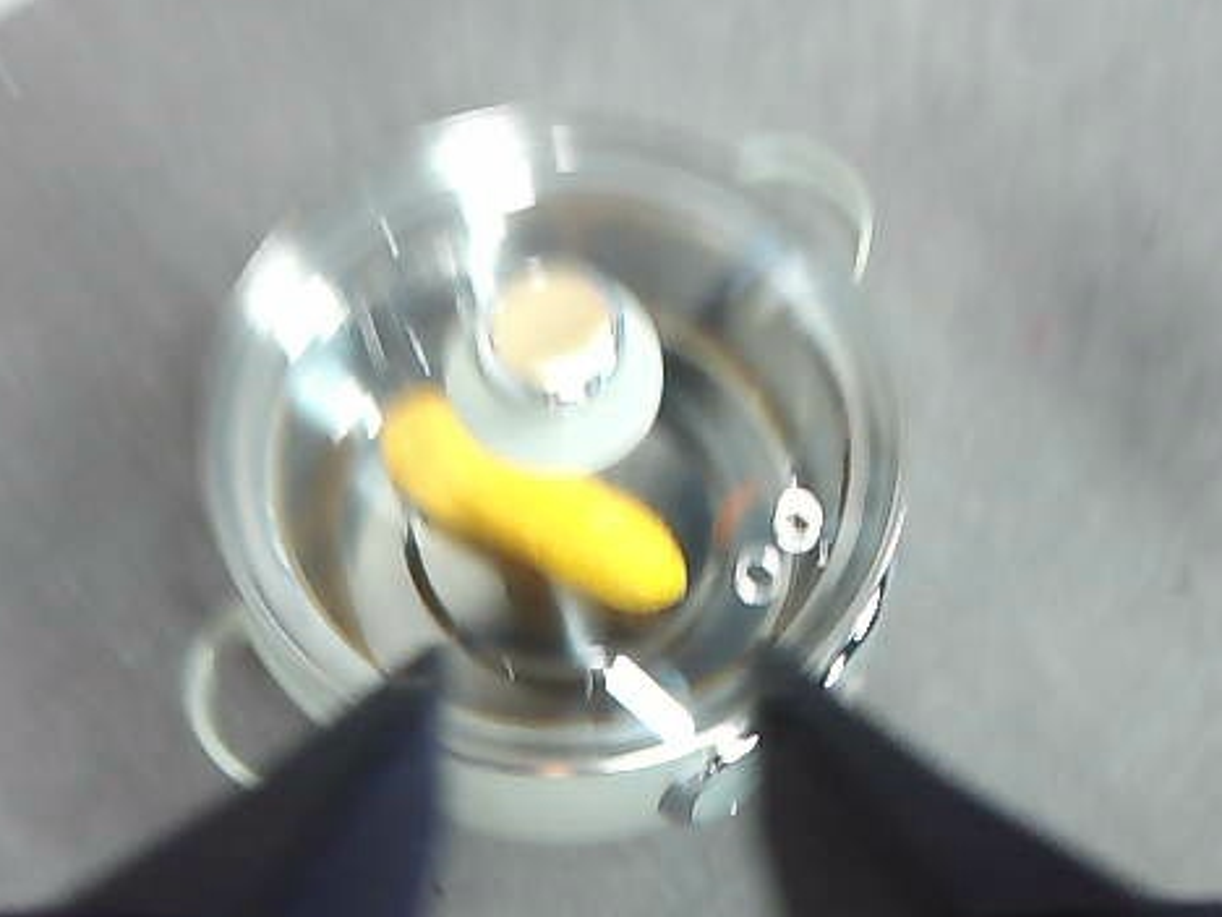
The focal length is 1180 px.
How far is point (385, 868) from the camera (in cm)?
10.0
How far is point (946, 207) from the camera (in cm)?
59.7
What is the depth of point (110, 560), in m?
0.53
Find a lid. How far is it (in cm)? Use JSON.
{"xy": [708, 348], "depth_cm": 46.1}
